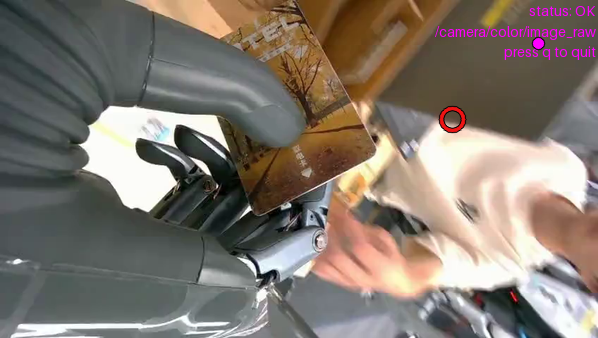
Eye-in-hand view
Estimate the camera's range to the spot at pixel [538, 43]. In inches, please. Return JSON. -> {"value_in": 13.4}
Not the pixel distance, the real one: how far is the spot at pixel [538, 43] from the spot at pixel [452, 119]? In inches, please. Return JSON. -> {"value_in": 4.8}
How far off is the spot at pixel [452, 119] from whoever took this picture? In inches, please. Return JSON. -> {"value_in": 14.3}
